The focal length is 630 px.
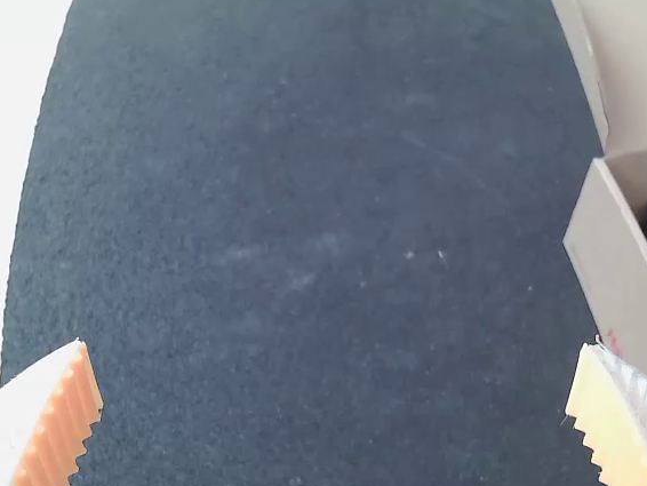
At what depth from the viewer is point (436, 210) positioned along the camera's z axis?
412mm

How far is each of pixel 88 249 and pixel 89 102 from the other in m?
0.158

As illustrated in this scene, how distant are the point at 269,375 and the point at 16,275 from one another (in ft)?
0.686

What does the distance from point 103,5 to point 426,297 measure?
467 millimetres

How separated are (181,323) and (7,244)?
0.587 feet

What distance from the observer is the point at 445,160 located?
0.435 meters

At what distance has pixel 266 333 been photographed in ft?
1.231

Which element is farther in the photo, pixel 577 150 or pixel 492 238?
pixel 577 150

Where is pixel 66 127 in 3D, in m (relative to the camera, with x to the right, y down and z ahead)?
(-0.220, -0.099, 0.490)

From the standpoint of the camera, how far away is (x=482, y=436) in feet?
1.081

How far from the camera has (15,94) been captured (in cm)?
54.1

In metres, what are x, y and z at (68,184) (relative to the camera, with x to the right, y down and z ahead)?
(-0.200, -0.046, 0.455)

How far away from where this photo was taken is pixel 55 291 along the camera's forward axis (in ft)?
1.322

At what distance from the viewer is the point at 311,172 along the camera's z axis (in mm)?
438

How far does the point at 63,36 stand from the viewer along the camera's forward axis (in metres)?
0.569

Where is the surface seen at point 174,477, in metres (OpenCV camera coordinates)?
(-0.086, 0.133, 0.330)

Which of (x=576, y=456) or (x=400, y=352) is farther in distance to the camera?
(x=400, y=352)

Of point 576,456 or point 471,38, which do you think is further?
point 471,38

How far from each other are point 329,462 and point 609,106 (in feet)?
0.824

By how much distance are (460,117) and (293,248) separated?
16.3 centimetres

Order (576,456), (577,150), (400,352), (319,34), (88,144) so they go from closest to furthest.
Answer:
(576,456) < (400,352) < (577,150) < (88,144) < (319,34)

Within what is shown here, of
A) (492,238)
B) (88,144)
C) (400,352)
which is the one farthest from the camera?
(88,144)

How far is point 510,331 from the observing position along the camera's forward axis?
1.189 ft
